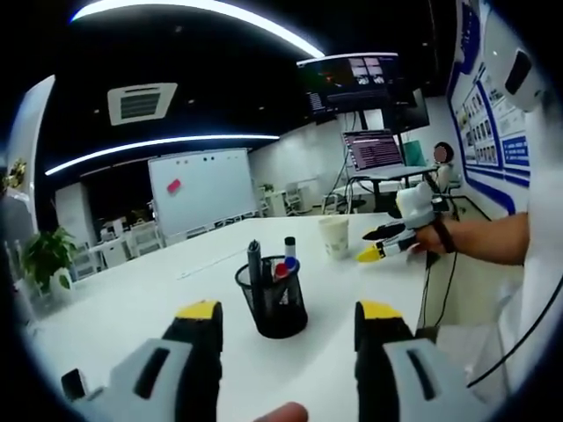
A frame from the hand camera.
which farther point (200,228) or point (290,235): Point (200,228).
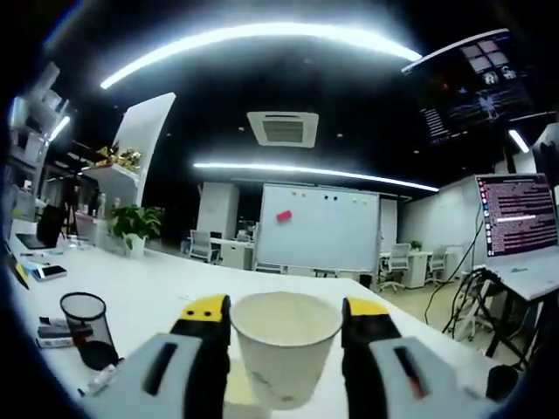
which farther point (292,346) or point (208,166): Point (208,166).
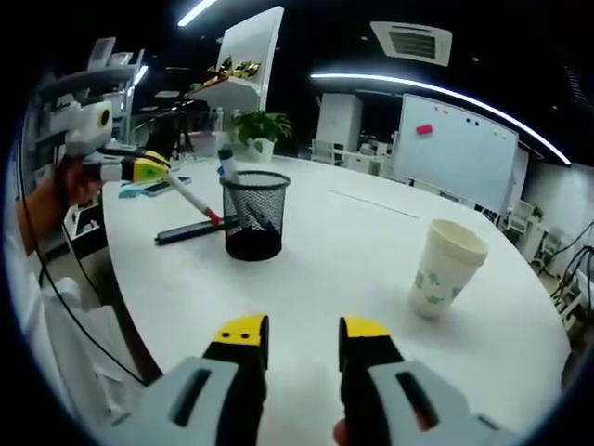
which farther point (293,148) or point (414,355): Point (293,148).
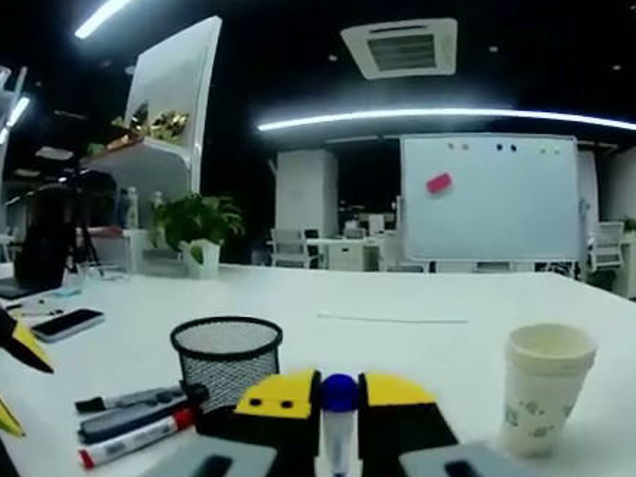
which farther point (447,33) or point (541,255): Point (447,33).
